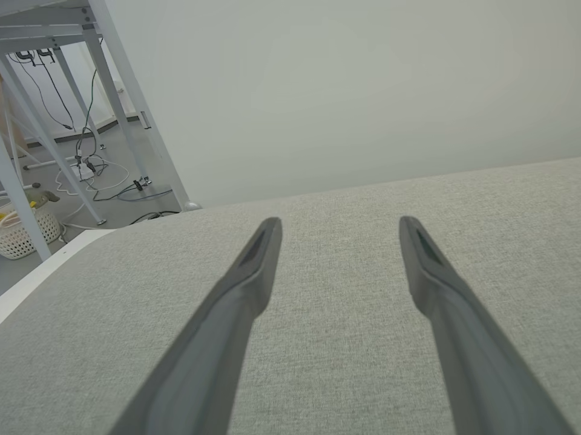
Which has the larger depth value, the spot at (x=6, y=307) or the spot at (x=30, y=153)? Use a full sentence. In terms of distance to the camera, between the spot at (x=6, y=307) and the spot at (x=30, y=153) the larger belongs to the spot at (x=30, y=153).
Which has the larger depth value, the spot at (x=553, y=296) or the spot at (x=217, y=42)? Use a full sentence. In terms of distance to the camera, between the spot at (x=553, y=296) and the spot at (x=217, y=42) the larger belongs to the spot at (x=217, y=42).
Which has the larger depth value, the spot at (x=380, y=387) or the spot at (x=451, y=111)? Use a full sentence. In terms of distance to the camera, between the spot at (x=380, y=387) and the spot at (x=451, y=111) the larger belongs to the spot at (x=451, y=111).
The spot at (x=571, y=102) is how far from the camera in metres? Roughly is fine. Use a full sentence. In this image, the depth of the spot at (x=571, y=102) is roughly 0.48 m.
